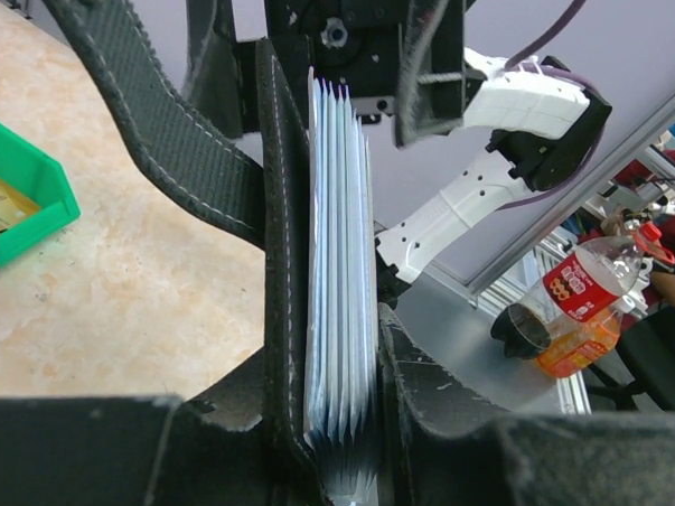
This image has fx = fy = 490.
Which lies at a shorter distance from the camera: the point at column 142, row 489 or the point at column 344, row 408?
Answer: The point at column 142, row 489
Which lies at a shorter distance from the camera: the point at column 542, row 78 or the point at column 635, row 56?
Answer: The point at column 542, row 78
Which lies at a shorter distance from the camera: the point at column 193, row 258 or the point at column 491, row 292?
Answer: The point at column 193, row 258
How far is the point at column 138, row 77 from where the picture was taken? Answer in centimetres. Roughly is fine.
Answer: 9 cm
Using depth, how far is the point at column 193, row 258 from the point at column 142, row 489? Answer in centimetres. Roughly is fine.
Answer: 66 cm
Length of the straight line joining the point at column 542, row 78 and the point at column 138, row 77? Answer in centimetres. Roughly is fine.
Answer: 47 cm
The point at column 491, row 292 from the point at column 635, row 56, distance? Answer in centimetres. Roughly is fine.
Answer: 51 cm
